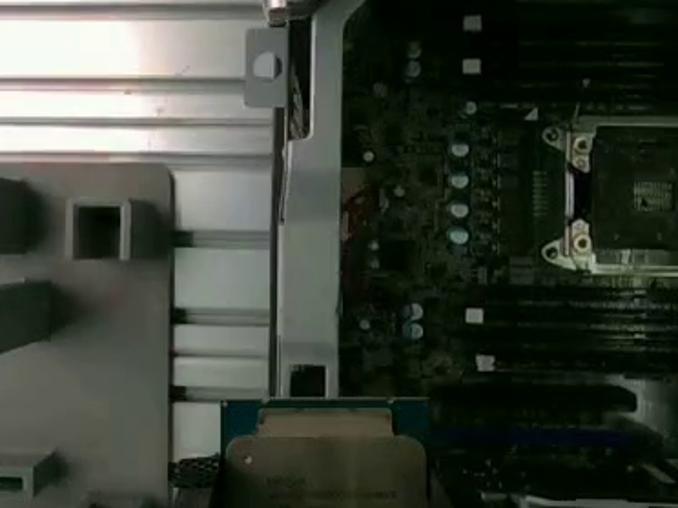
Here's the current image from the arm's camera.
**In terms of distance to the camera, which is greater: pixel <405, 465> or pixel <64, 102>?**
Pixel <64, 102>.

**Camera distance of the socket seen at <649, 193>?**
349 mm.

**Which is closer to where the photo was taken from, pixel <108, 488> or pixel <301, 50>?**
Pixel <301, 50>.

